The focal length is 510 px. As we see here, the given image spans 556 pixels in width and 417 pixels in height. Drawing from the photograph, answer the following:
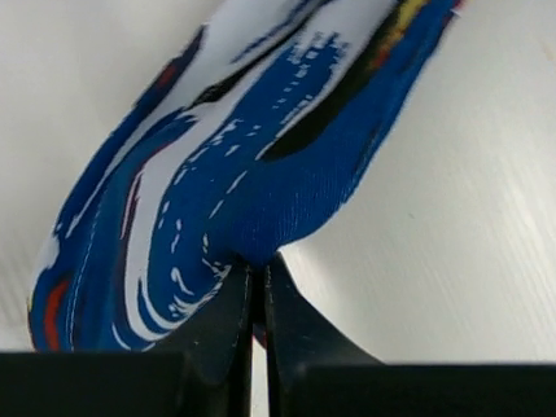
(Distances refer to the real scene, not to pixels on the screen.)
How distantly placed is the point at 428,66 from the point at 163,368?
31.4 centimetres

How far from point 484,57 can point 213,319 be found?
0.923ft

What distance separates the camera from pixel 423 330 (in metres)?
0.346

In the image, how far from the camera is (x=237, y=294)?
10.9cm

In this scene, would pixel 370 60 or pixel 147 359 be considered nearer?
pixel 147 359

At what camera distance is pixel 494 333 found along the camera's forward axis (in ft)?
1.121

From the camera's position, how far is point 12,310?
371mm

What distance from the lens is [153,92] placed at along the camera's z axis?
0.331 metres

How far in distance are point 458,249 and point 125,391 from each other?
1.074ft

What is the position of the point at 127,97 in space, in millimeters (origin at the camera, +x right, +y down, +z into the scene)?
(-101, -74, 336)

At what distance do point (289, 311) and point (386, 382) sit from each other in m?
0.066

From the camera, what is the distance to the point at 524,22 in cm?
30.7

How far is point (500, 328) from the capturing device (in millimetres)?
340

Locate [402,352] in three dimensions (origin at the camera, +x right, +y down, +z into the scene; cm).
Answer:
(8.5, 9.8, 35.0)

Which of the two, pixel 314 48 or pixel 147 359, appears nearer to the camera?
pixel 147 359

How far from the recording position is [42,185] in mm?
352

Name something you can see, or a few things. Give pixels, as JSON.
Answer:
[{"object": "trousers", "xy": [268, 145]}]
